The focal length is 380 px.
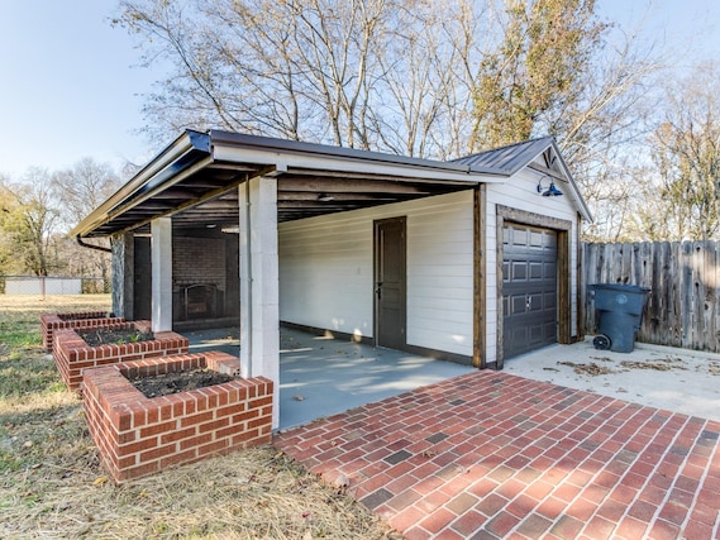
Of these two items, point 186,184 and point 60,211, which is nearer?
point 186,184

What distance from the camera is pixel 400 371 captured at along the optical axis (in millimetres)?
4893

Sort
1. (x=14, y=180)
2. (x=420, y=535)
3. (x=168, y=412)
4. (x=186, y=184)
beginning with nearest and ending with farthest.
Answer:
1. (x=420, y=535)
2. (x=168, y=412)
3. (x=186, y=184)
4. (x=14, y=180)

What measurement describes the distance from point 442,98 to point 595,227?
704 cm

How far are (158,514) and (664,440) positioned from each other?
3532 mm

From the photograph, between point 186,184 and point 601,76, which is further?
point 601,76

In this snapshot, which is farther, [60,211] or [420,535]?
[60,211]

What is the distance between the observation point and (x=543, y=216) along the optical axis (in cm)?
613

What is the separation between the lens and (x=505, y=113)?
11.4 metres

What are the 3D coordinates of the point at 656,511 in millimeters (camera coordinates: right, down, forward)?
(1619, 1321, 2031)

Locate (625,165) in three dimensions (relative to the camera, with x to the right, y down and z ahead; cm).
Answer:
(845, -333, 1184)

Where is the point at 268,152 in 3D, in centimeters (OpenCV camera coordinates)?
(-63, -82, 267)

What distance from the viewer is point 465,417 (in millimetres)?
3341

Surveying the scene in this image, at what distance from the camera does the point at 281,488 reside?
228 cm

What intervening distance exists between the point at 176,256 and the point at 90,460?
248 inches

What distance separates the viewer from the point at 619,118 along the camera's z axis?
11.2 m

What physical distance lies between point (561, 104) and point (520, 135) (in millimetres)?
1564

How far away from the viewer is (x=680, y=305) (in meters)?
6.05

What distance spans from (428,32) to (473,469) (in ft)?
42.1

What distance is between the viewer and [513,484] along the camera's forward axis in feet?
7.50

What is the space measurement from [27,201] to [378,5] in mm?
20528

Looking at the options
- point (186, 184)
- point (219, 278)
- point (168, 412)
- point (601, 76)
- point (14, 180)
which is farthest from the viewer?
point (14, 180)

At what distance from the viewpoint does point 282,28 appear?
34.3ft
